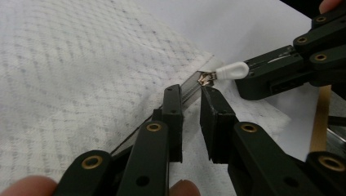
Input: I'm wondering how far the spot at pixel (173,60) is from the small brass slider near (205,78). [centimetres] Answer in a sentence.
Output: Taking depth into account, the small brass slider near (205,78) and the spot at pixel (173,60) are 3.1 centimetres apart.
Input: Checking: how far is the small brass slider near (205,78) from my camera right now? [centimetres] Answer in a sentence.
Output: The depth of the small brass slider near (205,78) is 12.2 centimetres.
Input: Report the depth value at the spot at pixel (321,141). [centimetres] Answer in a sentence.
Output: The estimated depth of the spot at pixel (321,141) from the camera is 13.4 centimetres.
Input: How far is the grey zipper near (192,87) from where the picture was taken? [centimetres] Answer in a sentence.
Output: The range from the camera to the grey zipper near (192,87) is 11.5 centimetres.
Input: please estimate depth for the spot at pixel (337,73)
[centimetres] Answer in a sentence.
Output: In camera coordinates, the spot at pixel (337,73) has a depth of 10.2 centimetres.
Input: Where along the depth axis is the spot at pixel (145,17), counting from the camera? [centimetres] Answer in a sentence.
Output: From the viewpoint of this photo, the spot at pixel (145,17) is 14.9 centimetres away.
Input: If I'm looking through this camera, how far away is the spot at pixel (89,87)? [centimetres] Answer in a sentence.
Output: The spot at pixel (89,87) appears at a camera distance of 11.3 centimetres.
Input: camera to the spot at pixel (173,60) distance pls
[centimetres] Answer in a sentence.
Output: In camera coordinates, the spot at pixel (173,60) has a depth of 13.8 centimetres.
